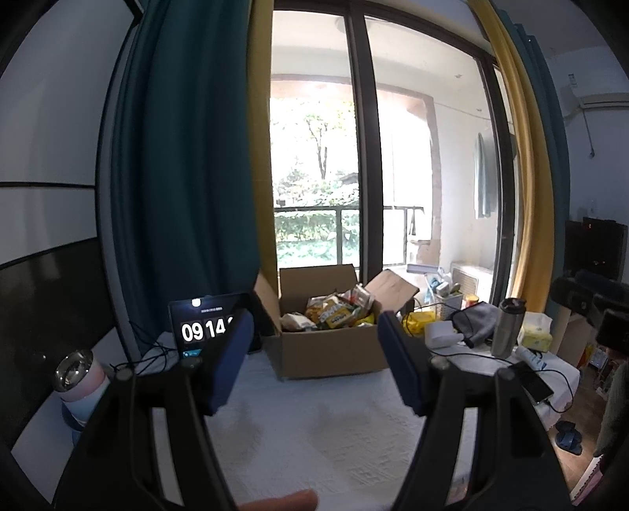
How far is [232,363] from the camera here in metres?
0.088

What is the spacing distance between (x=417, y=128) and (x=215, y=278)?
2423 millimetres

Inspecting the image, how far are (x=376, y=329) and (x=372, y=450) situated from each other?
0.965 feet

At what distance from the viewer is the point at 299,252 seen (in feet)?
7.460

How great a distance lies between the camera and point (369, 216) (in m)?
0.810

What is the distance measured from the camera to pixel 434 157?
7.058 ft

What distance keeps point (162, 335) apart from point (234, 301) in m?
0.324

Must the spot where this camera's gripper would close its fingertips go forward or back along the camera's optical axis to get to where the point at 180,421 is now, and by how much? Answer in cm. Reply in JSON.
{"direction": "back", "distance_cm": 8.2}

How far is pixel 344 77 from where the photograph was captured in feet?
5.612

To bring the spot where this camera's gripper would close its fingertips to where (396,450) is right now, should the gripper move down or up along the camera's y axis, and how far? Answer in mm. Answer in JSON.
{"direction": "down", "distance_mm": 320}

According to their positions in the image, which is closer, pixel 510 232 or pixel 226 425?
pixel 226 425

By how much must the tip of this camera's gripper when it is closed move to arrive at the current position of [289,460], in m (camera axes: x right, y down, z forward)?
(-0.039, 0.324, 0.174)

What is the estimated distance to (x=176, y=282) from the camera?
0.625 m

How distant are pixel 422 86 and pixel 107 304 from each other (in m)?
2.757

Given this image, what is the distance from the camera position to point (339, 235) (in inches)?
89.66

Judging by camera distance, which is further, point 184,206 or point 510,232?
point 510,232

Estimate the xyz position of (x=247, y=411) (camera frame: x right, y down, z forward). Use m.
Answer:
(-0.138, 0.335, 0.422)

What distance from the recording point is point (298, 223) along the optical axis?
220.5cm

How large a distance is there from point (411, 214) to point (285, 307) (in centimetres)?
210.7

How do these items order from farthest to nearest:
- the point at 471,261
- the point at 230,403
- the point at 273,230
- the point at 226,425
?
1. the point at 471,261
2. the point at 273,230
3. the point at 230,403
4. the point at 226,425

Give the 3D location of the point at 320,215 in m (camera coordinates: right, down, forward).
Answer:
(0.077, -0.355, 2.211)

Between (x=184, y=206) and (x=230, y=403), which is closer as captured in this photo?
(x=230, y=403)

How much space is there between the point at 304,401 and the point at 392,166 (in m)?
2.323

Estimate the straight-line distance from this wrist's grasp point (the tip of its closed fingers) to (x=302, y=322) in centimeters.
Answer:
48.1

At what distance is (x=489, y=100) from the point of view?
0.849 m

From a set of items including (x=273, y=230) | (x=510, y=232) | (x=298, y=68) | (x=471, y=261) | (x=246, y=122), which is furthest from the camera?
(x=471, y=261)

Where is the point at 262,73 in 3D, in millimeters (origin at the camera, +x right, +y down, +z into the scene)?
(-134, -483, 503)
